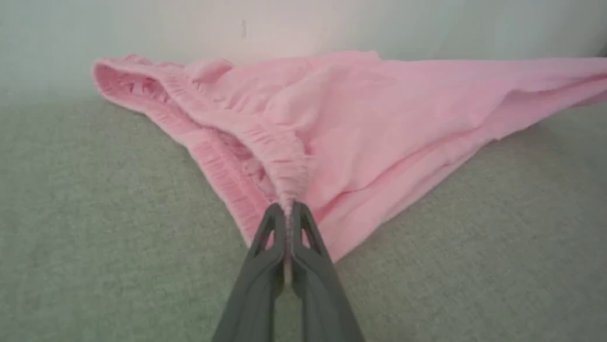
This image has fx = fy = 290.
<question>Need the closer of the pale wall at (276,8) and pixel (90,166) to the camera. Tell me briefly.</question>
<answer>Pixel (90,166), I think.</answer>
<question>distance from camera to pixel (354,240)? Answer in a sentence.</question>
<answer>That's 142 millimetres.</answer>
<question>Do you think pixel (389,276) or pixel (487,157) is closer to the camera? Answer in a sentence.</question>
<answer>I'd say pixel (389,276).</answer>
<question>distance between pixel (90,166) and the pale wall at (276,8)? Tell me briefly.</question>
<answer>approx 270 millimetres</answer>
<question>Pixel (430,333) or pixel (258,9): which one is farther away from the camera? Answer in a sentence.</question>
<answer>I think pixel (258,9).</answer>
<question>From where this photo was taken, how far away is pixel (181,0)? Answer in a sentence.</question>
<answer>Pixel (181,0) sits about 287 millimetres away.</answer>
<question>distance from pixel (258,9) to pixel (181,0)? Answer in a sentence.</question>
<answer>My estimate is 83 millimetres.</answer>
<question>Let me check the distance from pixel (487,157) to pixel (430,333). Answer in a sentence.</question>
<answer>That's roughly 151 millimetres.</answer>
